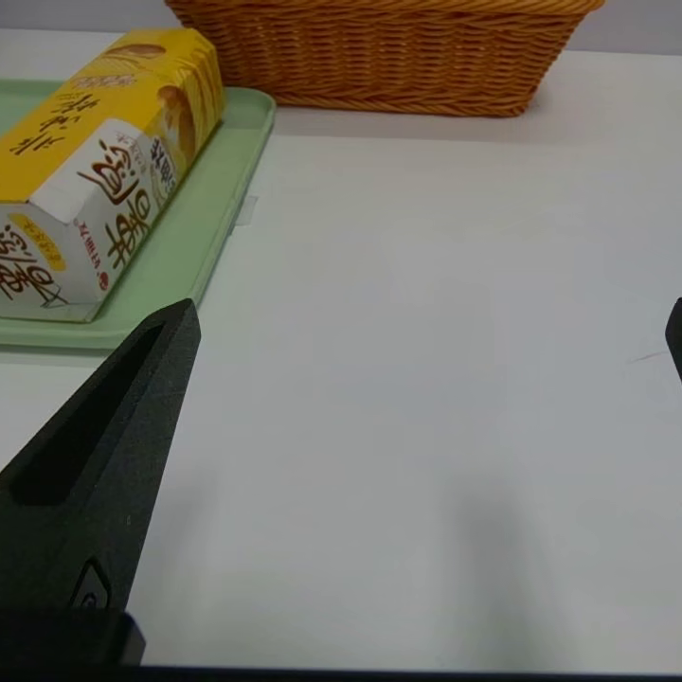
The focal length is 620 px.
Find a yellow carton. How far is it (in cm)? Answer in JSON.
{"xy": [80, 170], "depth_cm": 25.2}
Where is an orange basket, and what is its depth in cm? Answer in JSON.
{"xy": [382, 52], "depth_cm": 40.7}
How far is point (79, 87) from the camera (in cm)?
30.8
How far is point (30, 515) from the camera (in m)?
0.07
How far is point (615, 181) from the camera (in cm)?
38.4
